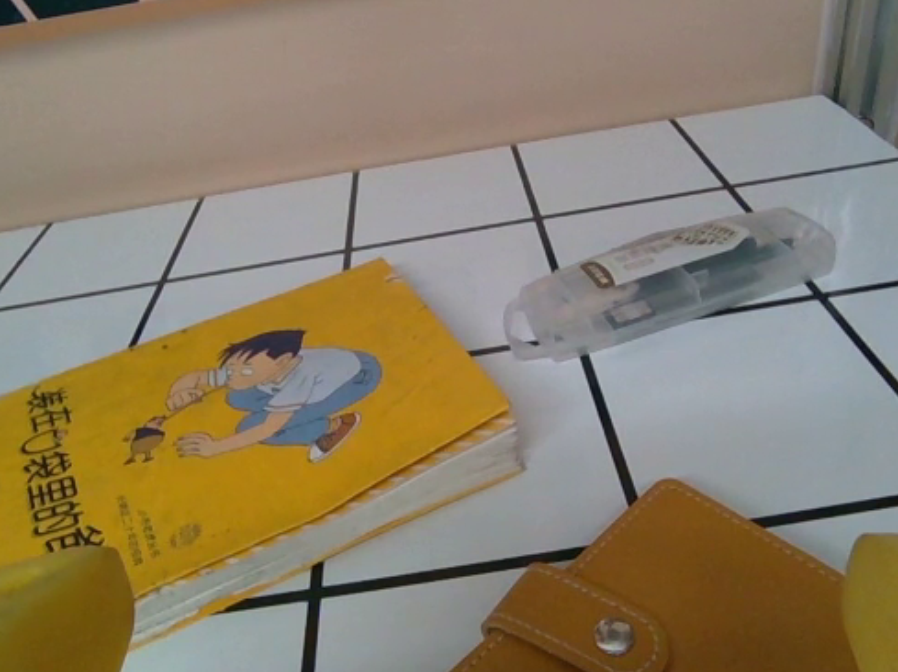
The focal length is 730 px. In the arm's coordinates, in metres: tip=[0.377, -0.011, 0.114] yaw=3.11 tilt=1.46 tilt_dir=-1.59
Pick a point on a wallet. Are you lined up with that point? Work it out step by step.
Wallet: pixel (658, 608)
Where the gripper would land if it went straight down: below the image
Gap right in the image ≈ 0.034 m
Gap up in the image ≈ 0.051 m
Image right, in the arm's axes = (cos(yaw), sin(yaw)) = (cos(3.11), sin(3.11)) = (-1.000, 0.032)
Image up, in the arm's axes = (-sin(yaw), cos(yaw)) = (-0.032, -1.000)
Move = gap right × image right + gap up × image up = 0.034 × (-1.000, 0.032) + 0.051 × (-0.032, -1.000) = (-0.036, -0.050) m
Target = tip + move = (0.377, -0.011) + (-0.036, -0.050) = (0.341, -0.061) m
Distance to move = √((-0.036)² + (-0.050)²) = 0.062 m
Lined up (within 0.02 m)? 0.062 ≥ 0.02, so no
